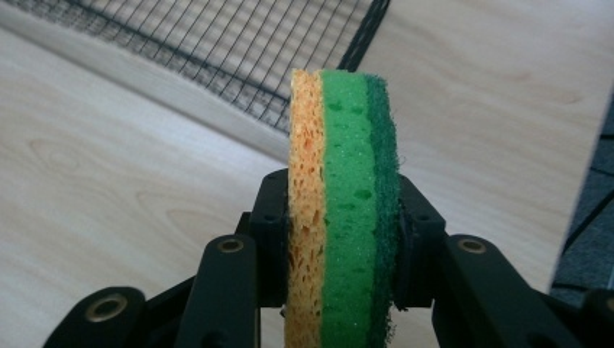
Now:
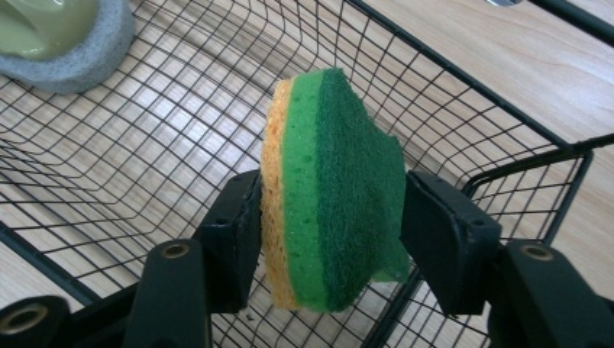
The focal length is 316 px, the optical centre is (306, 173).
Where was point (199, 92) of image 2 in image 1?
out of view
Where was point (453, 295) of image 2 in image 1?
on the gripper
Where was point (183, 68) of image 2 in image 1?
out of view
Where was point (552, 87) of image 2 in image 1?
out of view
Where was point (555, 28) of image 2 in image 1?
out of view
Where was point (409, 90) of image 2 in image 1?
out of view
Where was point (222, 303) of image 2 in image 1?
on the gripper
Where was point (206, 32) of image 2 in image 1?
out of view
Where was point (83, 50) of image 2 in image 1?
out of view
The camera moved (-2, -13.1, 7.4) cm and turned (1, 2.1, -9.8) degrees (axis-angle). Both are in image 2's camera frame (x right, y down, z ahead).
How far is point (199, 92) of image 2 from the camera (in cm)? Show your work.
Same point in image 1: out of view, so can't triangulate
Depth ~ 19.6 cm
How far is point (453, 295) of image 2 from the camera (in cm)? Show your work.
Same point in image 1: it moves with the camera, so can't triangulate
Depth ~ 6.9 cm
